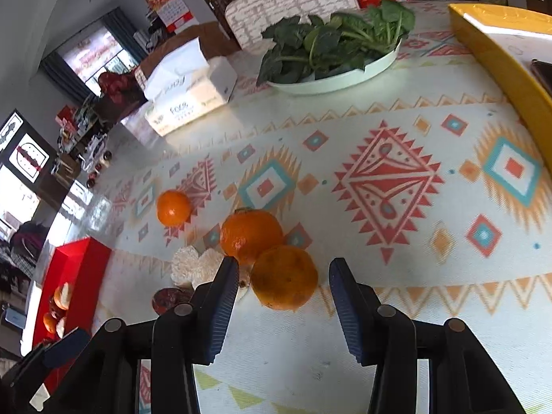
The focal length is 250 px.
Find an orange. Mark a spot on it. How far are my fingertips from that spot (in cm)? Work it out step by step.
Where the fingertips would meet: at (284, 267), depth ≈ 12.9 cm
Orange: at (282, 274), depth ≈ 11.0 cm
Forward = object depth - fingertip depth = 11.0 - 12.9 = -1.9 cm
Right of the fingertips ≈ -0.1 cm
Down from the fingertips ≈ -0.2 cm
Total distance = sqrt(forward^2 + right^2 + down^2) = sqrt((-1.9)^2 + (-0.1)^2 + (-0.2)^2) = 1.9 cm
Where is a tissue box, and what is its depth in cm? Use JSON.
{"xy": [209, 90], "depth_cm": 29.8}
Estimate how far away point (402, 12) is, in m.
0.16
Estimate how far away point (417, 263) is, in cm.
10.9
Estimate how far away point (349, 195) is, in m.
0.15
